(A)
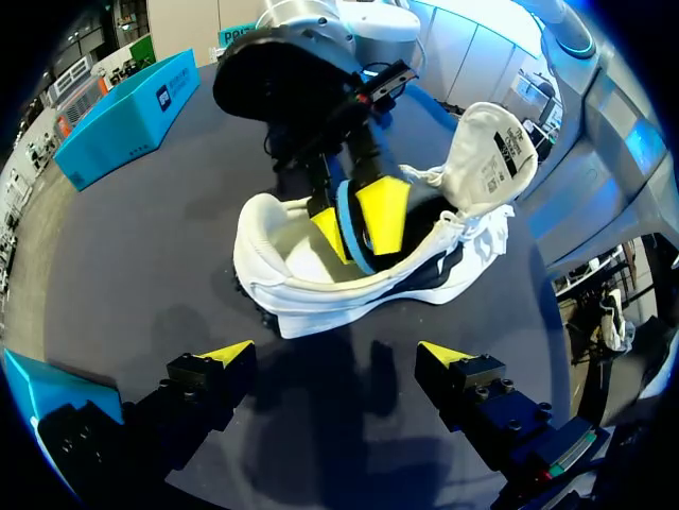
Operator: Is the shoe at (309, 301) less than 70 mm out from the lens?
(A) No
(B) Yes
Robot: A
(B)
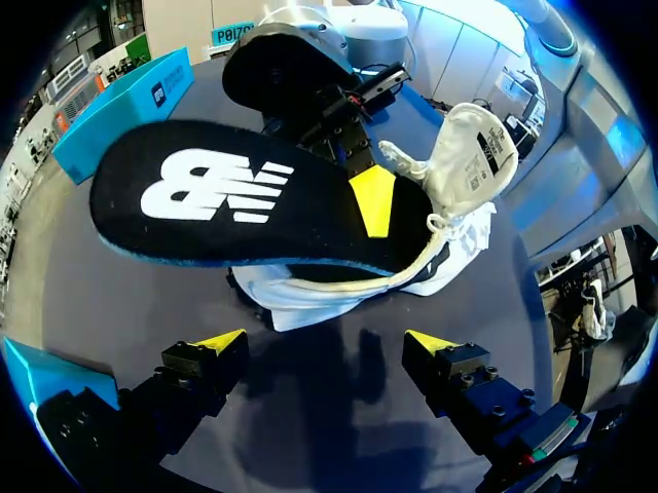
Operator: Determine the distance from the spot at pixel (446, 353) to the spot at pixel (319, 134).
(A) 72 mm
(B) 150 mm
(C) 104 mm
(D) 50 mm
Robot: B
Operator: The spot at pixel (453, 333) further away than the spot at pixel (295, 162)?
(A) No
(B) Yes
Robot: B
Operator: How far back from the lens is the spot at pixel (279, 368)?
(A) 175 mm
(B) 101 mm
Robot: A
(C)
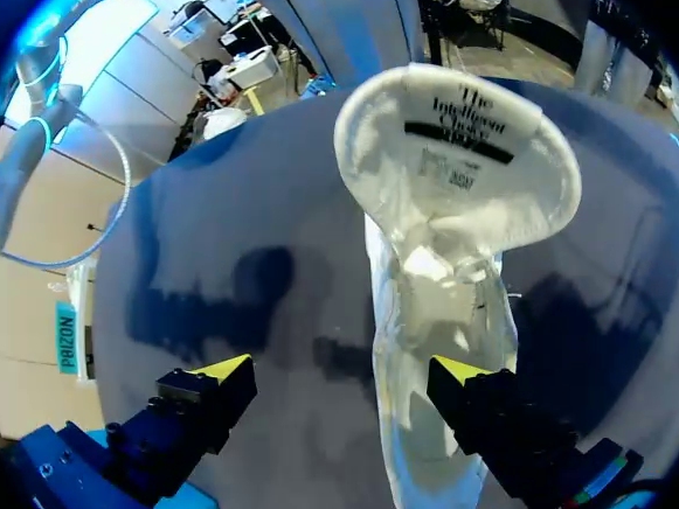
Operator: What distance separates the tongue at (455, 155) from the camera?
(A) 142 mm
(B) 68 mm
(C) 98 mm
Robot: B
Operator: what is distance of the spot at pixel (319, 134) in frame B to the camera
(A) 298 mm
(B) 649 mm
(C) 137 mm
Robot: C
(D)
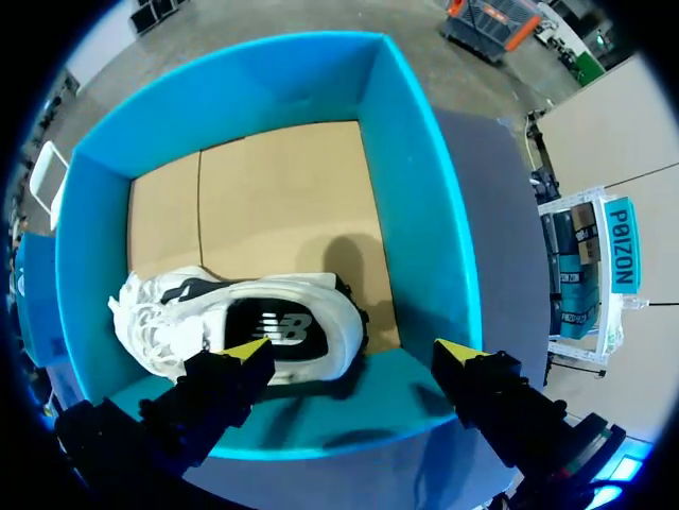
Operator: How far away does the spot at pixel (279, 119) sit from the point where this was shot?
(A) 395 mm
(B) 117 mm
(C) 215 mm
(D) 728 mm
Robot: C
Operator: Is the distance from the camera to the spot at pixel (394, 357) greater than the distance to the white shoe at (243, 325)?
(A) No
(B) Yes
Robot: B
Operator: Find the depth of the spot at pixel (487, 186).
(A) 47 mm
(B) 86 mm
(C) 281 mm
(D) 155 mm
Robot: C
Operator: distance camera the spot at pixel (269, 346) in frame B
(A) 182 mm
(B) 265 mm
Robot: A
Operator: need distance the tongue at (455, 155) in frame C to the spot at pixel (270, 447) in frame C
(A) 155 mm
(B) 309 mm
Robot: B
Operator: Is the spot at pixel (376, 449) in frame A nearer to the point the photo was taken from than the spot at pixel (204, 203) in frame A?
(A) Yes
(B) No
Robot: A
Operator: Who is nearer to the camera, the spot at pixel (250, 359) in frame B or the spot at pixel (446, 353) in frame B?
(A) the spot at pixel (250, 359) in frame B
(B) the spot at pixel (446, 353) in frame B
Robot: B
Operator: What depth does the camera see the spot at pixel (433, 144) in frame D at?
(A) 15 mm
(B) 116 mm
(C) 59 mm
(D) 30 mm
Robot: B
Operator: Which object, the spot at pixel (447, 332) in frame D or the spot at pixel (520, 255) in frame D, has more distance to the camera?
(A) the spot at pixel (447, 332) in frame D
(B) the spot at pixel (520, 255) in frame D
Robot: B
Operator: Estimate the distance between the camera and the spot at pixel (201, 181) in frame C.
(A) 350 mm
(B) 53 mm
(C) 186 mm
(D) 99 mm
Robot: A
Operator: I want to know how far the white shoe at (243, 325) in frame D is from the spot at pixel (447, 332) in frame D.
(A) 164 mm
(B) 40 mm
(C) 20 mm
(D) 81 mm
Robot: A
